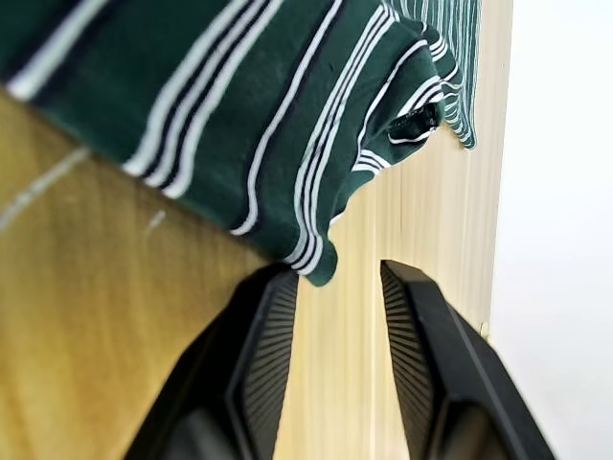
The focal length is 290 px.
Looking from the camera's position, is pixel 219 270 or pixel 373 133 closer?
pixel 219 270

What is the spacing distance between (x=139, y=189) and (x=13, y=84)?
29mm

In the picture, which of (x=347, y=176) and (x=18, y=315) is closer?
(x=18, y=315)

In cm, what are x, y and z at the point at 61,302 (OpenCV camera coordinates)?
(-5.7, 1.3, 6.6)

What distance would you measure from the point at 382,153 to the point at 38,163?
0.13m

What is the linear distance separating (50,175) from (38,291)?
0.03 metres

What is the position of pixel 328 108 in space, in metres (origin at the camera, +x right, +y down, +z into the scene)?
(0.006, -0.050, 0.106)

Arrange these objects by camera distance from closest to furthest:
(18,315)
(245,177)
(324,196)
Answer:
(18,315) → (245,177) → (324,196)

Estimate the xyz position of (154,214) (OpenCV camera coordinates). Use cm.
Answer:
(-4.1, -0.8, 7.6)

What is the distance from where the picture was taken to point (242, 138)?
0.08 m

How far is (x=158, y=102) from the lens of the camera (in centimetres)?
6.8

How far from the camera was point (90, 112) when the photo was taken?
0.06 meters

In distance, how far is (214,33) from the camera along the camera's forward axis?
0.07 m

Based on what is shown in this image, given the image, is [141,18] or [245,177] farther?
[245,177]

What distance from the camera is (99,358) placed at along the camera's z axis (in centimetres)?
7.2

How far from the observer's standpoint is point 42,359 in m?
0.06

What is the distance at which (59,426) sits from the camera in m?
0.07

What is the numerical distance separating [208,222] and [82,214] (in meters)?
0.03

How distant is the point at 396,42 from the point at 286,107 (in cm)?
7.1

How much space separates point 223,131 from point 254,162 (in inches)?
0.45

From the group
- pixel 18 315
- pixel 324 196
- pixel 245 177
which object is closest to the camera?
pixel 18 315

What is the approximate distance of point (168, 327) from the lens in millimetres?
82

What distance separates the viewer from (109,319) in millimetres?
73
